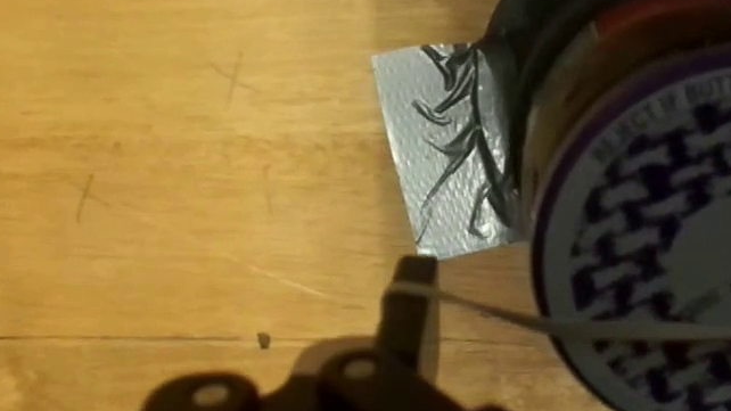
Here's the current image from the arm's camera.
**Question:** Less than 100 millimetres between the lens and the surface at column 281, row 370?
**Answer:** no

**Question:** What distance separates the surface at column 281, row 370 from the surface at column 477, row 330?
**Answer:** 71 millimetres

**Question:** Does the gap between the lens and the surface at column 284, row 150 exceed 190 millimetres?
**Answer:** yes

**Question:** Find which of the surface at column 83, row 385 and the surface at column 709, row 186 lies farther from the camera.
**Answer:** the surface at column 83, row 385

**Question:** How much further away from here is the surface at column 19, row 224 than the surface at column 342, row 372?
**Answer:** 190 millimetres

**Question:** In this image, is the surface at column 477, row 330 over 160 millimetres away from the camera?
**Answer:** yes

